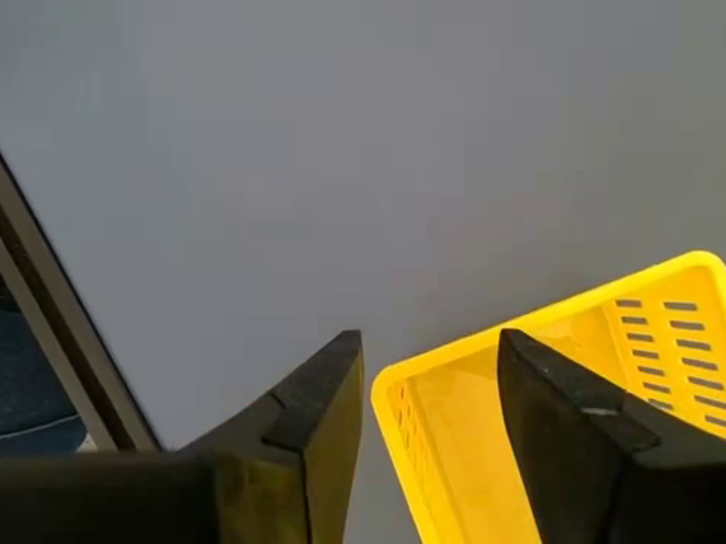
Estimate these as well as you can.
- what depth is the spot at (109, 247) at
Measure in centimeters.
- around 19.1 cm
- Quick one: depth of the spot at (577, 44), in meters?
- around 0.192 m
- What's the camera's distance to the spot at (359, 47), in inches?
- around 7.5 in
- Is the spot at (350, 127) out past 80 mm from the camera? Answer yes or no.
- yes
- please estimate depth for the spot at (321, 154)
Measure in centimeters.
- around 19.1 cm
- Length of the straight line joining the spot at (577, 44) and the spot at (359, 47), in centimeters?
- around 8.7 cm
